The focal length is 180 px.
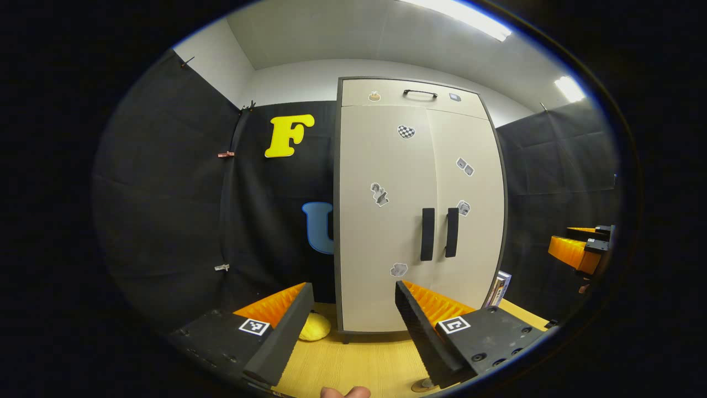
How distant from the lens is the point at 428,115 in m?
0.451

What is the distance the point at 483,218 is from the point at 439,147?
0.902 ft

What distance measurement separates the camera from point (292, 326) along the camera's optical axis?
0.273 ft

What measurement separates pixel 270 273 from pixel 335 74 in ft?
5.387

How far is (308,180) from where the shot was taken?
0.955 metres

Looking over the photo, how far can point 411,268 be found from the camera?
0.431m

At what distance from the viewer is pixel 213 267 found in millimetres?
673

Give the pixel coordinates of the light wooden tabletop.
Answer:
(358, 365)

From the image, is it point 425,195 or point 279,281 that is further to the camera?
point 279,281

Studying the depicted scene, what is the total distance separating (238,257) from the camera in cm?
85.1

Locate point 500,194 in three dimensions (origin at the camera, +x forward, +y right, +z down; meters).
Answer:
(0.419, 0.473, -0.027)

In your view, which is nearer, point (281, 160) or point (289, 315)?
point (289, 315)

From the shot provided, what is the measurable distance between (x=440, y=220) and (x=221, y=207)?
104.3 cm

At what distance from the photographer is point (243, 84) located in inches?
36.52

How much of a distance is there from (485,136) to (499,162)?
0.108 m

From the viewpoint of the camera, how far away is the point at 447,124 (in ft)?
1.461

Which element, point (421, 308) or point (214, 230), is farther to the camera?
point (214, 230)

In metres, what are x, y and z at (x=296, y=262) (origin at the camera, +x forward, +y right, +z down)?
(0.935, -0.324, 0.402)
